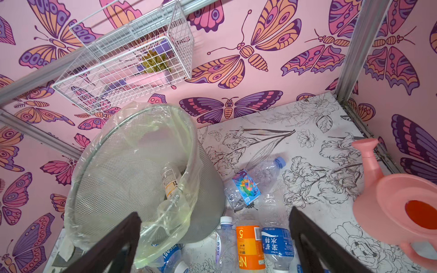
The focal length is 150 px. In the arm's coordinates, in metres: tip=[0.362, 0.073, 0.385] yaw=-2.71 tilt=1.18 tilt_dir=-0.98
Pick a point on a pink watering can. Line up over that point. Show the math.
Pink watering can: at (390, 201)
Going straight down, the gripper lands at: (269, 256)
Error right in the image ~ 0.219 m
Error up in the image ~ 0.063 m
Image right, in the arm's axes = (cos(yaw), sin(yaw)) = (cos(-2.71), sin(-2.71)) = (-0.908, -0.418)
Image up, in the arm's axes = (-sin(yaw), cos(yaw)) = (0.418, -0.908)
Move = error right * image right + error up * image up = 0.219 * (-0.908, -0.418) + 0.063 * (0.418, -0.908) = (-0.173, -0.149) m
Goal = tip + move = (0.362, 0.073) + (-0.173, -0.149) = (0.189, -0.076) m
Length of the move = sqrt((-0.173)**2 + (-0.149)**2) = 0.228 m
Lined up to begin with (within 0.02 m)? 0.228 >= 0.02, so no
